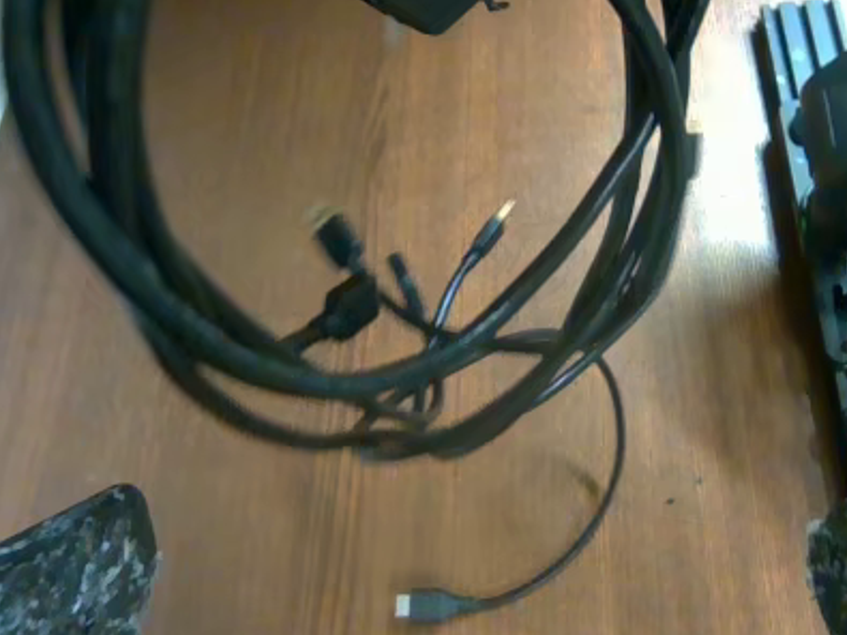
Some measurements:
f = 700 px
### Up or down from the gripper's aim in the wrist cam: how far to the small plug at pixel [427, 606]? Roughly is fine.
Down 0.31 metres.

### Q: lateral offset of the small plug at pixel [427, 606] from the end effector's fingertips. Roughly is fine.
Left 0.05 metres.

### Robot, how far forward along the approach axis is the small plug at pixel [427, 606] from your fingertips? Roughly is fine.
0.24 metres.

